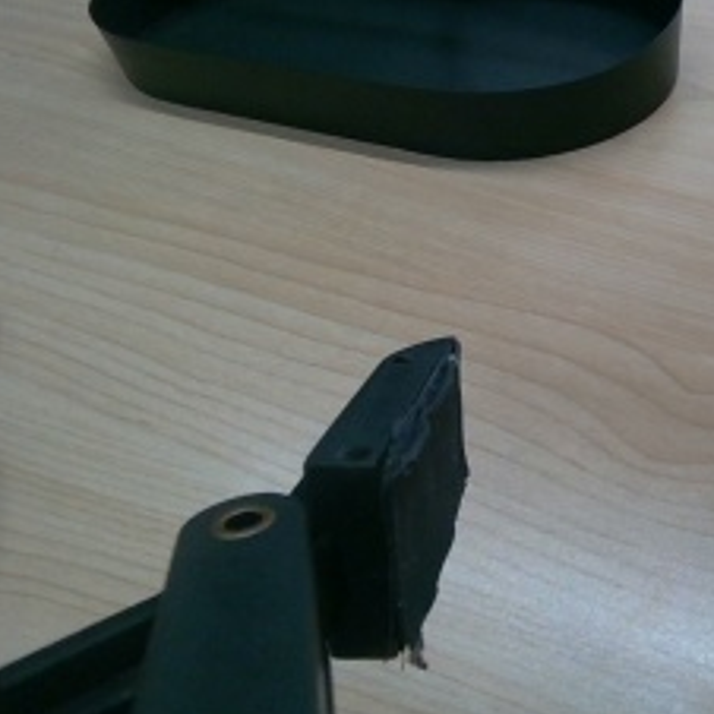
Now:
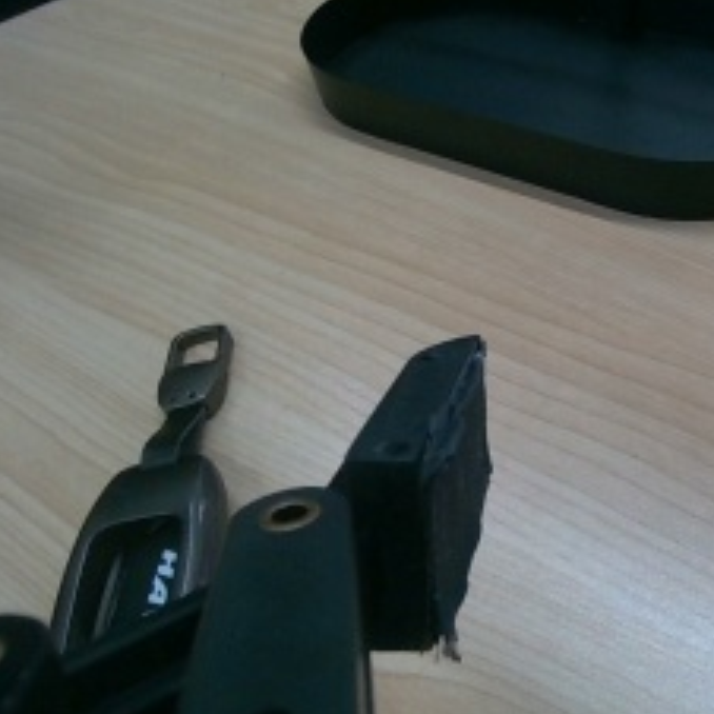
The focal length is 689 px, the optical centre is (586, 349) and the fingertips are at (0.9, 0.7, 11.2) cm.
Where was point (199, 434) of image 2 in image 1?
out of view
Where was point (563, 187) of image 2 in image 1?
[381, 138]
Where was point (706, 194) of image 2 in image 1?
[531, 129]
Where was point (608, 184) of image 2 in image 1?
[428, 129]
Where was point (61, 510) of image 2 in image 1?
out of view
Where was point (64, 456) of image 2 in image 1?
out of view
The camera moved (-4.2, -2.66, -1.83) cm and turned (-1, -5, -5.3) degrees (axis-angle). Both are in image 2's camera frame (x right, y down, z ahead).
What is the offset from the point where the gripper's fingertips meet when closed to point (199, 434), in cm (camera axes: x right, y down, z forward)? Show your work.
Match in image 1: out of view, so can't triangulate
Estimated depth ≈ 22.9 cm
Right of the camera = (x - centre x) × depth / focal length = (199 - 586) × 22.9 / 689 = -12.9 cm
Down from the camera = (y - centre y) × depth / focal length = (434 - 349) × 22.9 / 689 = 2.8 cm
From the fingertips = (right, down, depth) - fingertips = (-12.9, 2.8, 22.9) - (0.9, 0.7, 11.2) = (-13.8, 2.1, 11.7) cm
Between the fingers? no
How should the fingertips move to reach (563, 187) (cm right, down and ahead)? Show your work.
Match in image 1: (381, 138)
Lens distortion: small
With the camera's turn undone = (381, 138) rotated by (1, 5, 5.3) degrees = (464, 114)
Disparity in x = 464 - 563 = -99 px
Pixels from centre = 464 - 586 = -122 px
Depth = (focal length × move right - pixels from centre × move ahead) / disparity = (689 × (-4.2) - (-122) × (-1.83)) / (-99) = (-2893.8 - 223.26) / (-99) = -3117.06 / (-99) = 31.5 cm
Right of the camera = (x - centre x) × depth / focal length = (563 - 586) × 31.5 / 689 = -1.1 cm
Down from the camera = (y - centre y) × depth / focal length = (187 - 349) × 31.5 / 689 = -7.4 cm
From the fingertips = (right, down, depth) - fingertips = (-1.1, -7.4, 31.5) - (0.9, 0.7, 11.2) = (-2.0, -8.1, 20.3) cm
Between the fingers? no
